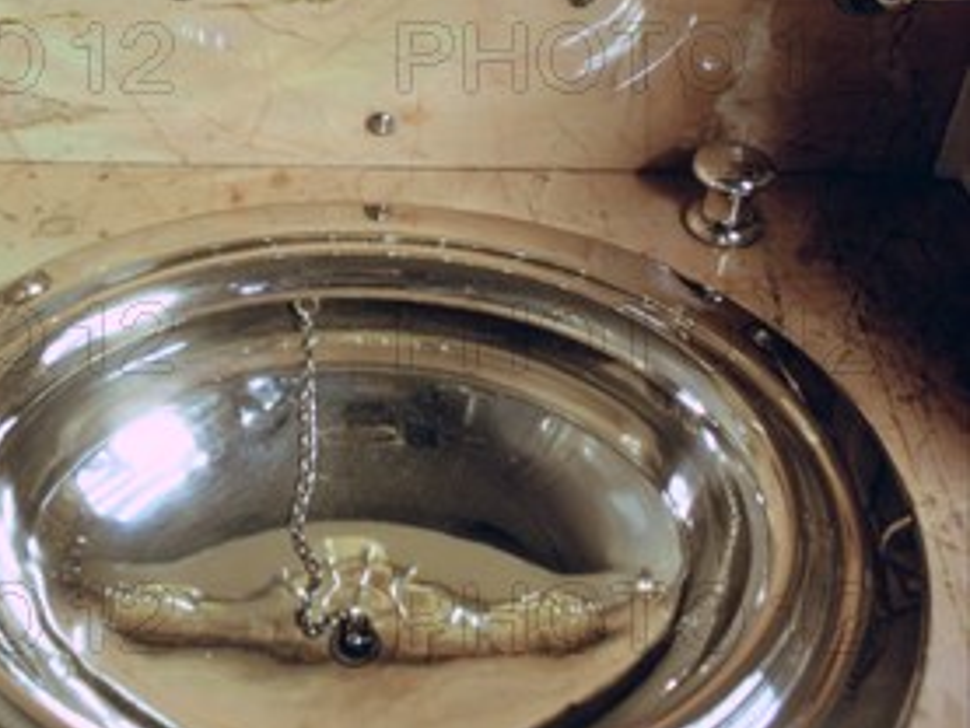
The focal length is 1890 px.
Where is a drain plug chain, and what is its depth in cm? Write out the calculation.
Pixel: (313, 565)
Endpoints: (295, 299), (341, 663)
Size in pixels = √((341 - 295)² + (663 - 299)²) = 367 px
Physical size ≈ 17.3 cm
Depth = focal length · physical size / size in pixels = 1890 · 17.3 / 367 = 89.1 cm
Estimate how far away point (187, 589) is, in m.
0.919
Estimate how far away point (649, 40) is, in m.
1.006
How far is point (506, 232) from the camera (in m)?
1.024
